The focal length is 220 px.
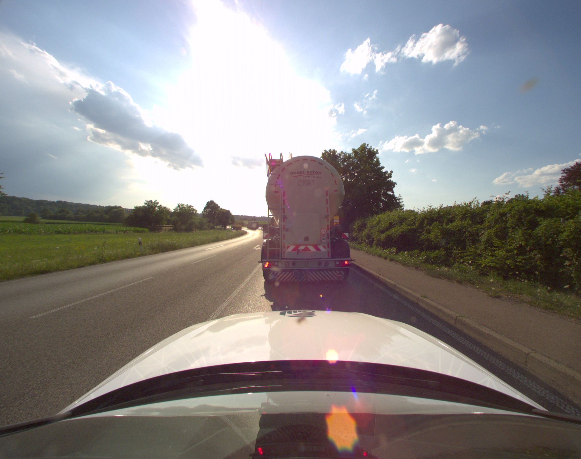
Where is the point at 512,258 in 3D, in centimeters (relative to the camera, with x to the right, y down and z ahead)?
(515, 71, 514)

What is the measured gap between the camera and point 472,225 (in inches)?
284

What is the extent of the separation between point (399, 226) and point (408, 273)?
15.9ft

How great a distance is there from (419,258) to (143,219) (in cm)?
7546

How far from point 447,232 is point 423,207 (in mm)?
3076

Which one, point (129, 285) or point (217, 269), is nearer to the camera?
point (129, 285)

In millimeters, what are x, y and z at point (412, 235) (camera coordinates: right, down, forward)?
(5249, 317, 9666)

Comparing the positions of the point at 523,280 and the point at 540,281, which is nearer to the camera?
the point at 523,280

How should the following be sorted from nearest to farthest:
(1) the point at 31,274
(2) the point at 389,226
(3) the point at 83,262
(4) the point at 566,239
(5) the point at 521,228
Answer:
(4) the point at 566,239 → (5) the point at 521,228 → (1) the point at 31,274 → (3) the point at 83,262 → (2) the point at 389,226

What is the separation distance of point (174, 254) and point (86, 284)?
7.32 metres

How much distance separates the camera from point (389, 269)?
7456mm

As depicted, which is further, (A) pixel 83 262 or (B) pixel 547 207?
(A) pixel 83 262

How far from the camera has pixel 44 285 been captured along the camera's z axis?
19.3ft

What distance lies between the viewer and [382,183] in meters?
24.3

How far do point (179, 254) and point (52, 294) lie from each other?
8404 millimetres

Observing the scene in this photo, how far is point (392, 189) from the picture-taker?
2470 cm

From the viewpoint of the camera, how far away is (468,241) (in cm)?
682

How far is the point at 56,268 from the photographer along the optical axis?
8.30 meters

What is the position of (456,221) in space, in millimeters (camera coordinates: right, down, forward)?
(6030, -246, 8118)

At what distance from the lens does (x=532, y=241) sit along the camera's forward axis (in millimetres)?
4885

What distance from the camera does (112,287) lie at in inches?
228

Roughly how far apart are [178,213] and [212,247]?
213 feet

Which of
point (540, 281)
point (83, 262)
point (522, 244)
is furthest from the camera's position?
point (83, 262)
